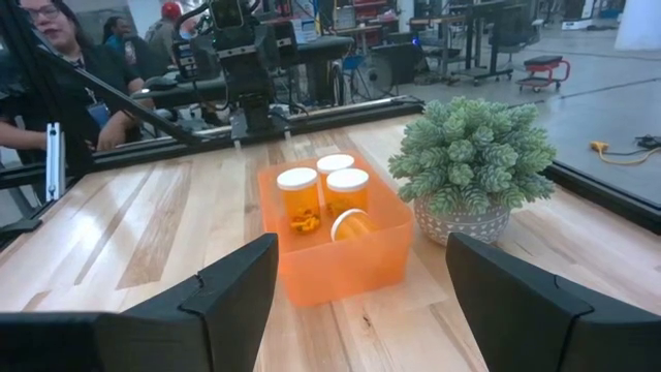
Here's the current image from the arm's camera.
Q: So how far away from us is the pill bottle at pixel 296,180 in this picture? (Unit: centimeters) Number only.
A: 37.1
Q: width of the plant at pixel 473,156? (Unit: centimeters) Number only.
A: 10.3
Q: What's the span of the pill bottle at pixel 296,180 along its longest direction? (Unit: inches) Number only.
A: 2.9
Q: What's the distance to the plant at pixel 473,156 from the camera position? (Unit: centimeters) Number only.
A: 28.9
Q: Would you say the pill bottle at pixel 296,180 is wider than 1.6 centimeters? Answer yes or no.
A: yes
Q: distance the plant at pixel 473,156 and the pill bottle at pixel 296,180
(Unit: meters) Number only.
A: 0.182
